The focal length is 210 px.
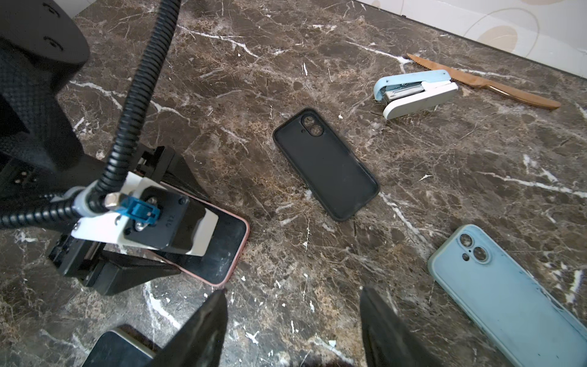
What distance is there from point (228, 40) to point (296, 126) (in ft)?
0.71

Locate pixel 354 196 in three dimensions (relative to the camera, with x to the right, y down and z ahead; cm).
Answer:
(7.6, 1.7, 25.4)

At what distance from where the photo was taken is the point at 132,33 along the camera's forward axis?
1.266 ft

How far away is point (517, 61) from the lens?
0.33m

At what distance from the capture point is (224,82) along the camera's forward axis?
33.3 centimetres

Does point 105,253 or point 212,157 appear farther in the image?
point 212,157

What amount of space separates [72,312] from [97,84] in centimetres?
32.3

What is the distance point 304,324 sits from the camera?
0.21 m

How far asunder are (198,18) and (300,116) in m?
0.30

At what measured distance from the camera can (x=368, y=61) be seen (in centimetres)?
33.7

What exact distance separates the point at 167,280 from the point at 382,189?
0.27 m

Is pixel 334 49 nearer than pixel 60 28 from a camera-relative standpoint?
No

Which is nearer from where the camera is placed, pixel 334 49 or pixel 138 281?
pixel 138 281

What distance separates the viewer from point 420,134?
11.24 inches

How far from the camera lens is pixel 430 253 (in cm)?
23.1

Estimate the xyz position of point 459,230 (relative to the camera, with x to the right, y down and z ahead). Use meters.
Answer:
(0.185, 0.051, 0.228)

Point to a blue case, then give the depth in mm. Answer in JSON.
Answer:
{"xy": [508, 295], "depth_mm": 210}

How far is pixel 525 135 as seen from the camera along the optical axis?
0.915 feet
